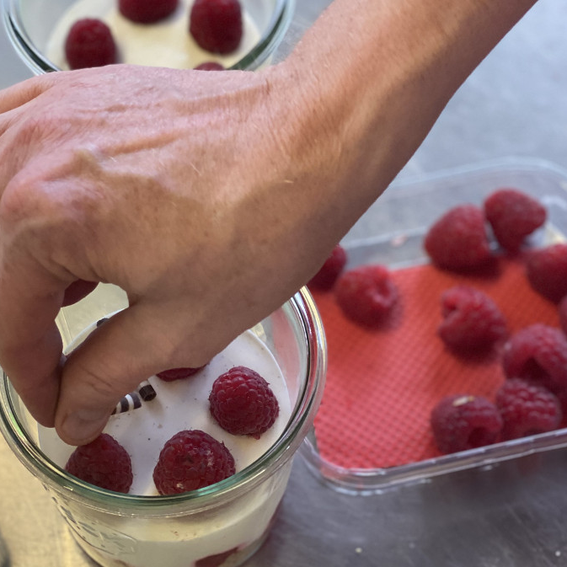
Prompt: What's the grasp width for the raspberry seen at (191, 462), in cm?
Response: around 2.0 centimetres

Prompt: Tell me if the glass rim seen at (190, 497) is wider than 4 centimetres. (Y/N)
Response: Y

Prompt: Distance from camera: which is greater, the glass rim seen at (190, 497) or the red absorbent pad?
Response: the red absorbent pad

